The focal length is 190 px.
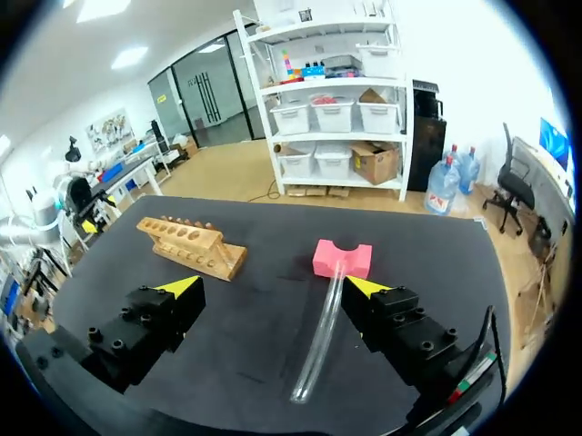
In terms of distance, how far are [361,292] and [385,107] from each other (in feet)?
4.442

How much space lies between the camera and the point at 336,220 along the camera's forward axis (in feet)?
1.200

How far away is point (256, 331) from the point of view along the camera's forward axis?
0.223m

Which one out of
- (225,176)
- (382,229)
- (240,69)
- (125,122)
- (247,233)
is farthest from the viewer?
(125,122)

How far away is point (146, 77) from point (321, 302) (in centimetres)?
579.2

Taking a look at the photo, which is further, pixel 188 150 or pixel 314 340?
pixel 188 150

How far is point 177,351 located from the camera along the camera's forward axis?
201 mm

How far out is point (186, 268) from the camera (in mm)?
335

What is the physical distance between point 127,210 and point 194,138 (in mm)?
3939

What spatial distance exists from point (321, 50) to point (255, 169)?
1.674 m

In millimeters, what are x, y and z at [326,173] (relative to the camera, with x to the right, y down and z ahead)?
(400, -318, 1571)

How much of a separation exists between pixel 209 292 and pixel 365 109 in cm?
134.4

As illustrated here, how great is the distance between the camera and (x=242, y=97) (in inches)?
119.25

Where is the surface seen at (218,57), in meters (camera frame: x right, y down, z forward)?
(-1.121, -2.852, 2.573)

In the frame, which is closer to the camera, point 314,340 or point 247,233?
point 314,340

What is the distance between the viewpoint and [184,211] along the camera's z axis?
50.7 centimetres

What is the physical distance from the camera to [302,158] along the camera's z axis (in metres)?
1.567

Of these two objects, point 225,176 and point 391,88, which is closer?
point 391,88

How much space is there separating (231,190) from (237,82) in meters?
2.199

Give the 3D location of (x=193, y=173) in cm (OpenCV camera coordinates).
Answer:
(-141.4, -63.5, 290.0)

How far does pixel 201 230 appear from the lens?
281 mm

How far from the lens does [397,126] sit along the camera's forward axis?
4.043 ft

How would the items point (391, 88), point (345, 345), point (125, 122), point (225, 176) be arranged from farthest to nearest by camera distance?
point (125, 122) > point (225, 176) > point (391, 88) > point (345, 345)
